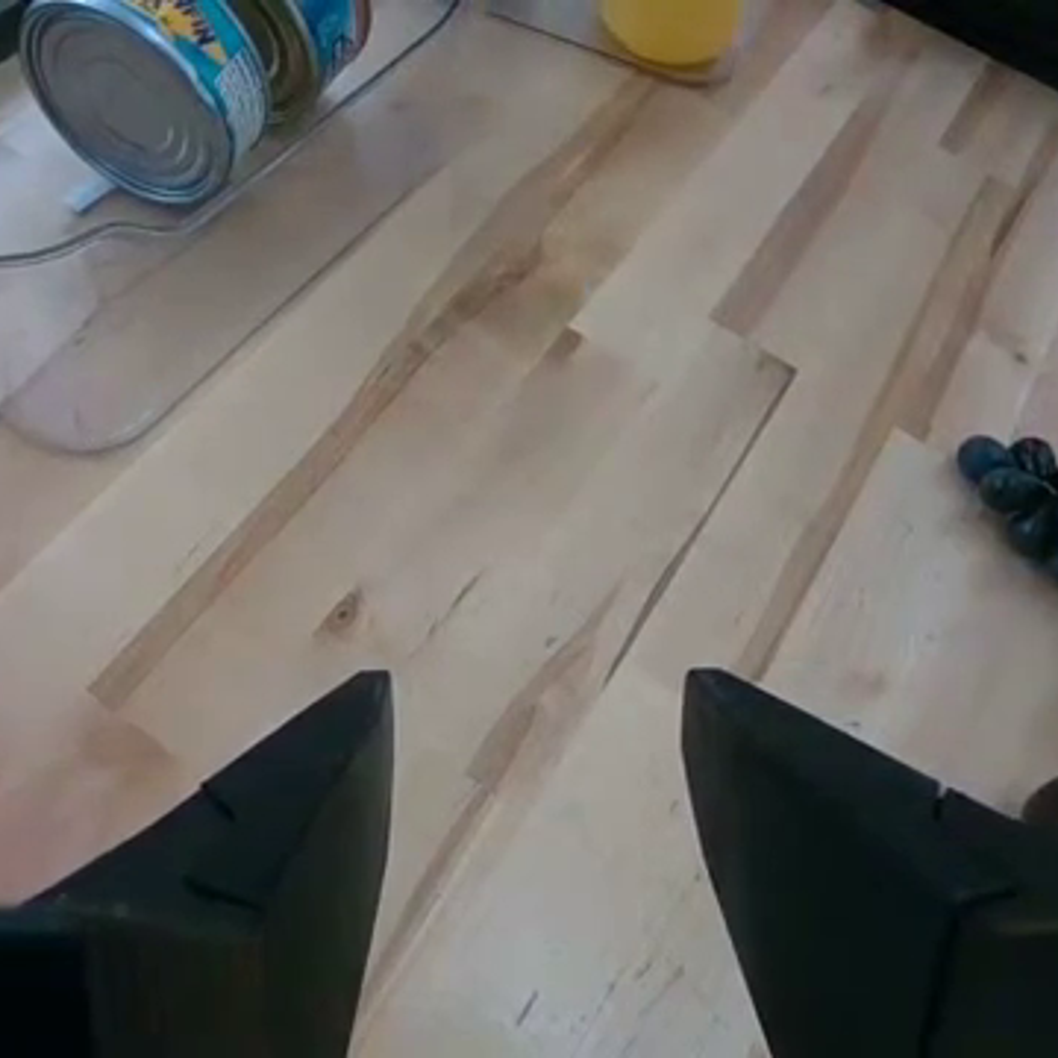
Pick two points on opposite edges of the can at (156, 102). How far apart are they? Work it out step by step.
Physical size: about 8.7 cm
Edge pixels: (39, 102), (268, 102)
Size in pixels = 268 - 39 = 229 px
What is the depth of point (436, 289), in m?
0.384
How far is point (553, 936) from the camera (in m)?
0.275
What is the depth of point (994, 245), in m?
0.445
